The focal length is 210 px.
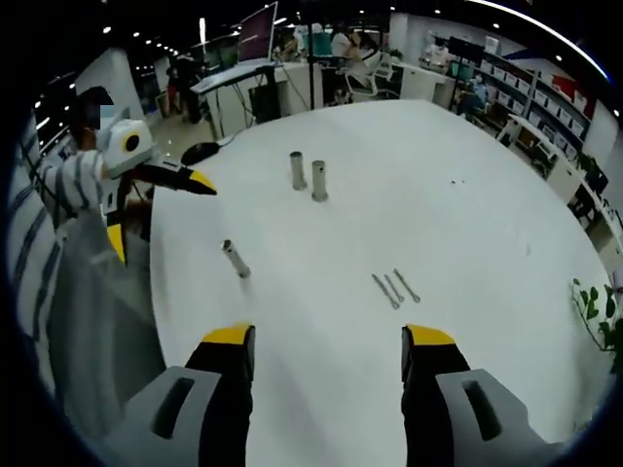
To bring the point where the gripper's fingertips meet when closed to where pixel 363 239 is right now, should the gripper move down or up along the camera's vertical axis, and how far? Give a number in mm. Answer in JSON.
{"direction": "up", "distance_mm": 58}

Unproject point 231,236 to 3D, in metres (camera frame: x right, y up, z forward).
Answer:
(-0.134, 0.001, 0.285)

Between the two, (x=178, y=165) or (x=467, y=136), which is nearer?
(x=178, y=165)

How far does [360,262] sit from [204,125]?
3289 mm

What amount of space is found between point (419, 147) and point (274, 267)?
43.9 centimetres

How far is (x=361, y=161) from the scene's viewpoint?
392 millimetres

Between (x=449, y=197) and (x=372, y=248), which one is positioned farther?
(x=449, y=197)

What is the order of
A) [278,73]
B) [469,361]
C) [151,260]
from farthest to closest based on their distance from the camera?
[278,73]
[151,260]
[469,361]

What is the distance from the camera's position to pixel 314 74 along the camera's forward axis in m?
1.562

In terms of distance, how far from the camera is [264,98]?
1.716m

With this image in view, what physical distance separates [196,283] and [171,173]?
0.156 meters

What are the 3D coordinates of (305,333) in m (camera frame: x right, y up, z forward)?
(-0.018, -0.104, 0.206)

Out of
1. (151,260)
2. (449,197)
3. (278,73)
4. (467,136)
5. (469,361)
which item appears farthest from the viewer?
(278,73)

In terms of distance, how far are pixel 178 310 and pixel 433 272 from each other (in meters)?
0.344

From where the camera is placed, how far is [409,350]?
0.078m

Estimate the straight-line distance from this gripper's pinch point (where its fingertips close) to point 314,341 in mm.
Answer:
90

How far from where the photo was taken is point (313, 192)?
0.317m

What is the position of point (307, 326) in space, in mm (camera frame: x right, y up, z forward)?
(-16, -97, 211)

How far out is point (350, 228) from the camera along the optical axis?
0.952 ft

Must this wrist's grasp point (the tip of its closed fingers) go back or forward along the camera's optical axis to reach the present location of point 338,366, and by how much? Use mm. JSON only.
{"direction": "forward", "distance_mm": 58}

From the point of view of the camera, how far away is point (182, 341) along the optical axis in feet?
0.626

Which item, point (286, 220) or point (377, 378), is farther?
point (286, 220)

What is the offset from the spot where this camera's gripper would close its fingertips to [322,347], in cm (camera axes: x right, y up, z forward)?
(-0.3, -5.5, 7.1)

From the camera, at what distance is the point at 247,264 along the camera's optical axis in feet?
0.846

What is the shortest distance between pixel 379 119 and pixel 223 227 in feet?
1.762

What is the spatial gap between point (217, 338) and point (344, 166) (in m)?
0.362

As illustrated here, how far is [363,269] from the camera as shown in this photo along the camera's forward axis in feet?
0.826
